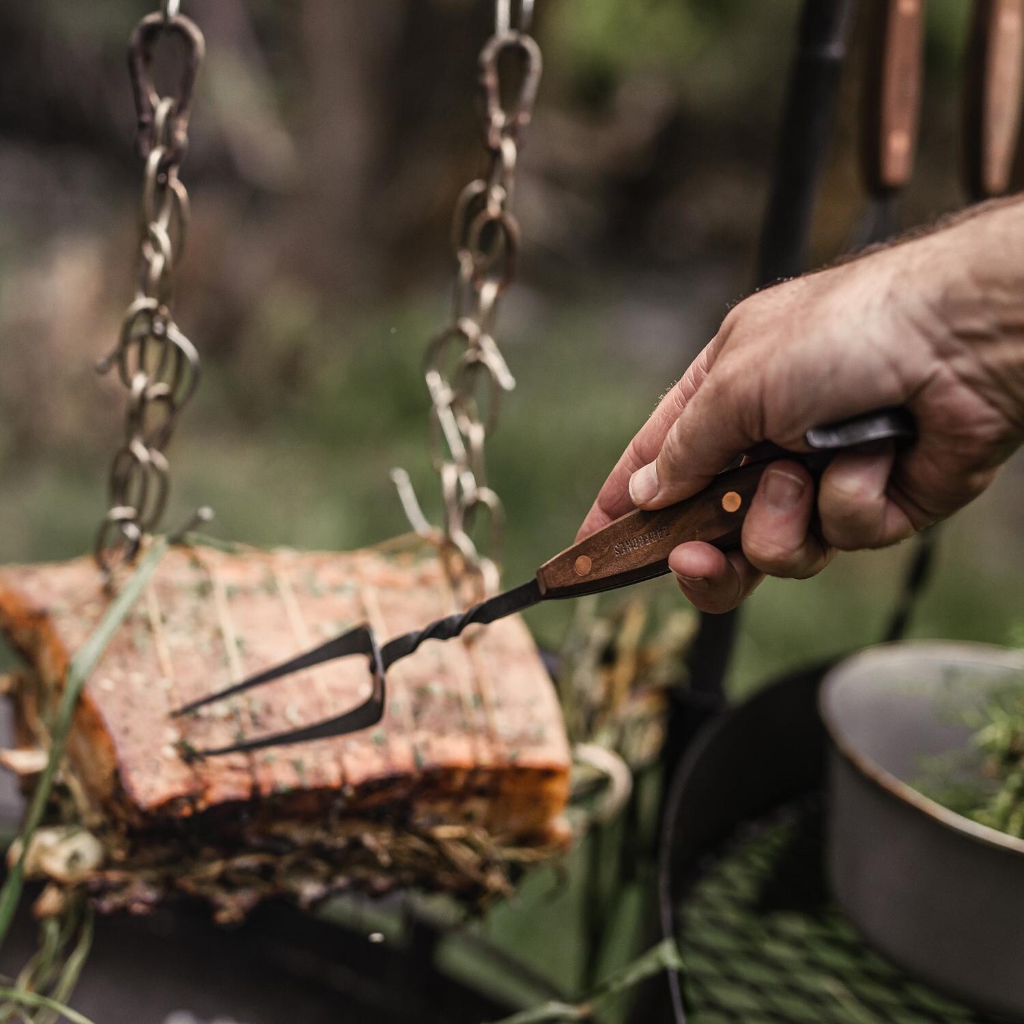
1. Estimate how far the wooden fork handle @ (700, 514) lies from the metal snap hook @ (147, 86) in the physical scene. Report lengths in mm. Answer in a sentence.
The distance separating the metal snap hook @ (147, 86) and the wooden fork handle @ (700, 514) is roughly 315 millimeters.
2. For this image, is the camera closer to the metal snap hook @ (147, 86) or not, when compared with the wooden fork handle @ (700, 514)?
no
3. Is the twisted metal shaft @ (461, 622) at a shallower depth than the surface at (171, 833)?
yes
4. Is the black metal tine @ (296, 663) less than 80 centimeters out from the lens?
yes
